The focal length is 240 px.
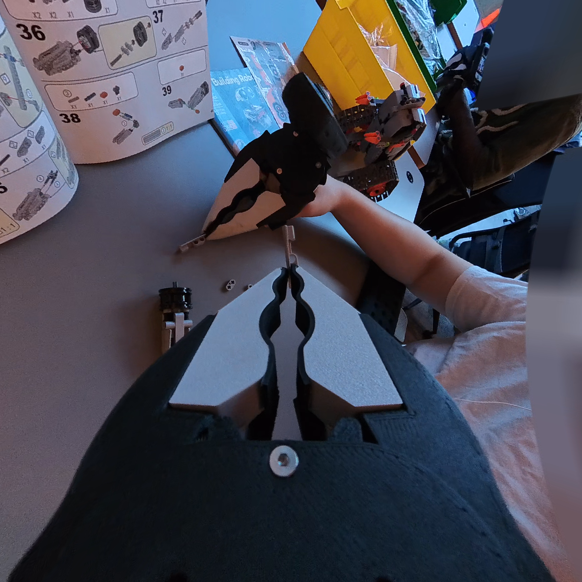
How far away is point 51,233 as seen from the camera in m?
0.211

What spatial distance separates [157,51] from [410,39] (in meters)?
0.692

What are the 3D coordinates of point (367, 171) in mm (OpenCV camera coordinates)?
(138, -215, 439)

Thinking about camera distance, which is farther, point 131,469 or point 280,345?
point 280,345

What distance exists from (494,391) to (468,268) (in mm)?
187

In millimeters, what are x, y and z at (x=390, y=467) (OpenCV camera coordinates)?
(20, 35, 49)

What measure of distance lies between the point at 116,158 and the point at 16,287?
0.147 metres

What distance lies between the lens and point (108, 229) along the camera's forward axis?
0.235 meters

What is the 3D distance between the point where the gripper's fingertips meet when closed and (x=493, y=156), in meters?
1.061

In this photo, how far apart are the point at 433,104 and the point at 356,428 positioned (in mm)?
792

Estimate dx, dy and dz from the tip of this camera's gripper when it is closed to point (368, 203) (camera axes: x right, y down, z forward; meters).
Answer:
(0.115, -0.115, 0.208)

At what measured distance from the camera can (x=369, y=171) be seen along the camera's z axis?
438 millimetres

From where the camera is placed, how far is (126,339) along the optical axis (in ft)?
0.748

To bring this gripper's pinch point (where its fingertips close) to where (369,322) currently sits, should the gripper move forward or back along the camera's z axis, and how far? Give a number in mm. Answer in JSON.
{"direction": "back", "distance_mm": 60}

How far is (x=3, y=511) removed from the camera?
16.8 centimetres

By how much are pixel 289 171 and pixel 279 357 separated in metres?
0.224

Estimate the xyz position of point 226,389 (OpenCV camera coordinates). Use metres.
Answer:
(-0.018, 0.028, 0.068)

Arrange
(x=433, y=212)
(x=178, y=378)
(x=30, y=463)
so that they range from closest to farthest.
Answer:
(x=178, y=378)
(x=30, y=463)
(x=433, y=212)

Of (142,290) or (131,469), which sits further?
(142,290)

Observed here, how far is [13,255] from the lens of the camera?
19.4 cm

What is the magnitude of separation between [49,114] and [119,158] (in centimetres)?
6.1

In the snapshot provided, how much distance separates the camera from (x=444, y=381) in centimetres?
36.1

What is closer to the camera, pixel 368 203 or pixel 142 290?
pixel 142 290

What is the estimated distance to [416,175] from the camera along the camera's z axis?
0.695m

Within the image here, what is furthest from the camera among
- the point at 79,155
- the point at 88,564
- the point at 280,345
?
the point at 280,345

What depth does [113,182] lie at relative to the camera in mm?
245

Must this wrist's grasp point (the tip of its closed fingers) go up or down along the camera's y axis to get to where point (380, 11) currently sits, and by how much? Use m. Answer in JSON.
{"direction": "up", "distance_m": 0.577}
